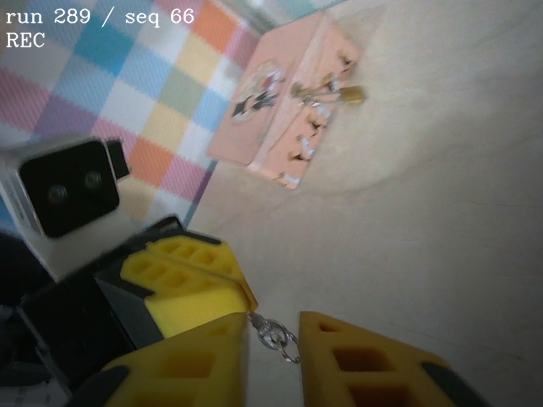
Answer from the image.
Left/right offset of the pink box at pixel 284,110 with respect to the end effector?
right: 2.0 cm
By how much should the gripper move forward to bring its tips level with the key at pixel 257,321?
~3.5 cm
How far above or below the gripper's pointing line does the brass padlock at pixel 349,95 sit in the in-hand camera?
up: 0.6 cm
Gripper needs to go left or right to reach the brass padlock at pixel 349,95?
right
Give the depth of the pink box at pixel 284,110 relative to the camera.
~44.8 cm
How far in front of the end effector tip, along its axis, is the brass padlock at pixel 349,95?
~40.5 cm
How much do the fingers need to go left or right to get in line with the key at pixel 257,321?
left: 0.6 cm
